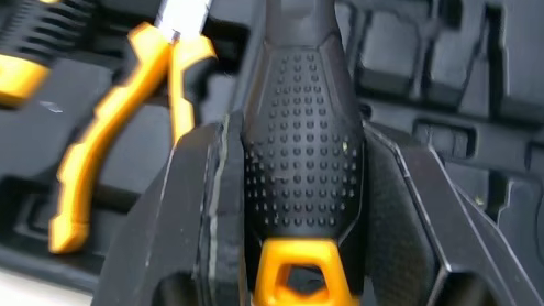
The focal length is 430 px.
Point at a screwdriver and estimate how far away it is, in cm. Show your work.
Pixel: (303, 184)
Edge pixels: (243, 132), (362, 129)
Span in the image = √((362 − 243)² + (132 − 129)²) = 119 px
True span ≈ 2.2 cm
Depth = focal length × true span ÷ span in the image = 430 × 2.2 ÷ 119 = 7.9 cm
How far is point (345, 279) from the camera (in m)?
0.073
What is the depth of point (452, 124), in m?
0.175
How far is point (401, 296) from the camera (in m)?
0.065
